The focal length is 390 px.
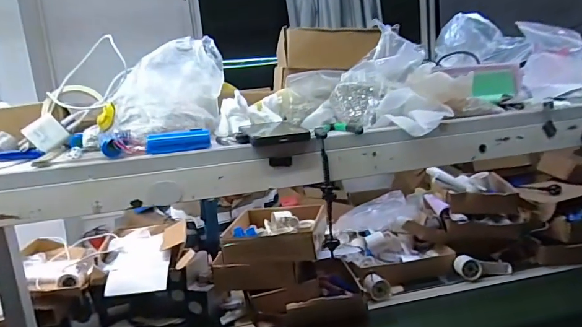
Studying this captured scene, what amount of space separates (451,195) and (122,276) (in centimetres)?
92.3

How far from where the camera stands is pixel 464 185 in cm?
116.9

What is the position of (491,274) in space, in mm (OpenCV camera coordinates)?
(588, 325, 1150)

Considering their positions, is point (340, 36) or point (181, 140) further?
point (340, 36)

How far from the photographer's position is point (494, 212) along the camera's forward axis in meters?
1.161

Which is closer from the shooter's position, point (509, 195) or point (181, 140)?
point (181, 140)

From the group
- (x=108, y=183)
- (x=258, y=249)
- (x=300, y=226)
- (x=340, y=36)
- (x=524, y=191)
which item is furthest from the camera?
(x=524, y=191)

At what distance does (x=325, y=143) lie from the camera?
49.3 cm

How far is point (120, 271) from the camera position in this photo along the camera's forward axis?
897 mm

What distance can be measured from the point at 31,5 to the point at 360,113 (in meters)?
0.776

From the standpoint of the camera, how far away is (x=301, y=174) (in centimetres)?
49.5

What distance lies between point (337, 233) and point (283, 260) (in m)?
0.453

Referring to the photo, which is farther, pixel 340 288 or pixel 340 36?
pixel 340 288

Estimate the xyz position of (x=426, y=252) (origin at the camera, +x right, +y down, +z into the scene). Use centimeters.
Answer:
(40.3, 26.4, 116.5)

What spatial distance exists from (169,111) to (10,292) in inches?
24.22

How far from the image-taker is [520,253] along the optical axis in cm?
111.7

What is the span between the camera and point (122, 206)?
1.497 ft

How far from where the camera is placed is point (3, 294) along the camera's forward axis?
82.4cm

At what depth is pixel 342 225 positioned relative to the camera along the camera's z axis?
133.5cm

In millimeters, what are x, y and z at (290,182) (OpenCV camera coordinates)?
(0, 24, 495)

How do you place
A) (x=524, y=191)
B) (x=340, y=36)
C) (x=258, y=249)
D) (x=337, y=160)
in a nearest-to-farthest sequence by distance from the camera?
(x=337, y=160) < (x=340, y=36) < (x=258, y=249) < (x=524, y=191)

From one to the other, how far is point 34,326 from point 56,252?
0.262 metres

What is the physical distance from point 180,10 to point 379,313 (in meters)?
0.953
